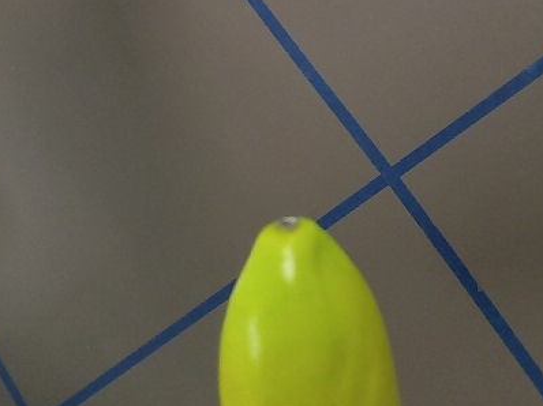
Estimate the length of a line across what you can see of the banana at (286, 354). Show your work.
True size ≈ 3.6 cm
Opposite edges: (219, 364), (388, 341)
Size in pixels = √((388 − 219)² + (364 − 341)²) = 171 px
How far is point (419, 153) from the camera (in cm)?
47.0
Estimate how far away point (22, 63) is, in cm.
57.8
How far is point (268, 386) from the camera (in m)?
0.122
